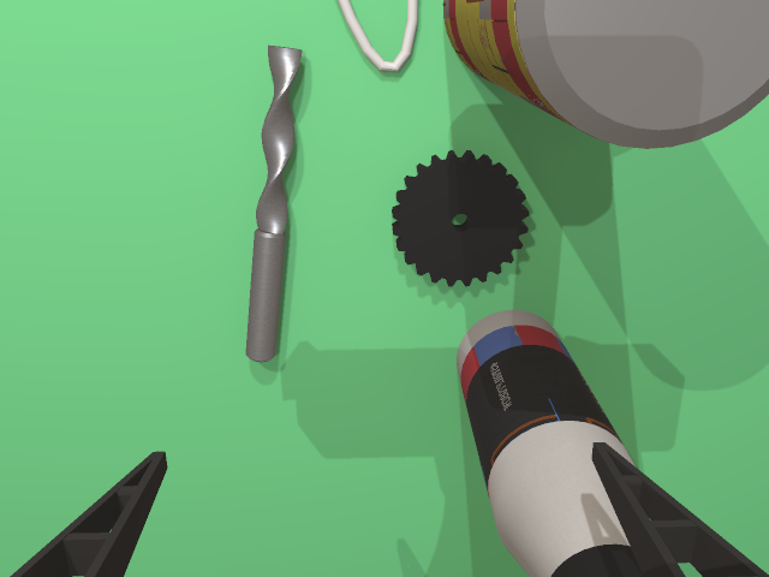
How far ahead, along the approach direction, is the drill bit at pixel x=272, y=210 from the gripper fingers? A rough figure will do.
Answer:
Estimated 0.11m.
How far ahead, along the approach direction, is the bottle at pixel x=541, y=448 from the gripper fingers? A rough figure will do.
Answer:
Estimated 0.03m.
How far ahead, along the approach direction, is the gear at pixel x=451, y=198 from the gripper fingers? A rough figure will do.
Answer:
Estimated 0.11m.
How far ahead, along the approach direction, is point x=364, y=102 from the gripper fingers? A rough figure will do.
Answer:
Estimated 0.12m.
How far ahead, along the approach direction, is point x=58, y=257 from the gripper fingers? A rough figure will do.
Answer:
Estimated 0.12m.
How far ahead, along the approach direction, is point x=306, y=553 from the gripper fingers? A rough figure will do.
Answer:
Estimated 0.12m.
